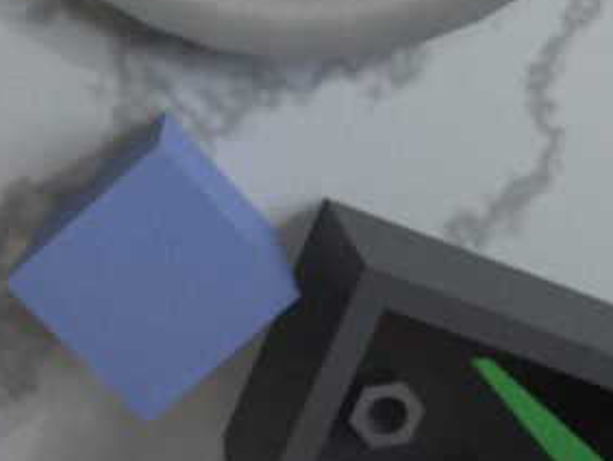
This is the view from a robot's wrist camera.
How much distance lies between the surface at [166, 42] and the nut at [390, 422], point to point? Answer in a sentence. My estimate is 13cm.
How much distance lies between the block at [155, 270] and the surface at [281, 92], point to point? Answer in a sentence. My estimate is 7cm.
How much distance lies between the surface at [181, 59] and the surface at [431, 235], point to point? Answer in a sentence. My estimate is 9cm.
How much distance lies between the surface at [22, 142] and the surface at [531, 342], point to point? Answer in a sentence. My estimate is 14cm.
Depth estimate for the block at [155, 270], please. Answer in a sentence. It's about 19cm away.
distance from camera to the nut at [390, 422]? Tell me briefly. 25cm from the camera.
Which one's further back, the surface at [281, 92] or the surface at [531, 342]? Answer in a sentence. That would be the surface at [281, 92].
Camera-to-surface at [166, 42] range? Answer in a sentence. The camera is 22cm from the surface at [166, 42].
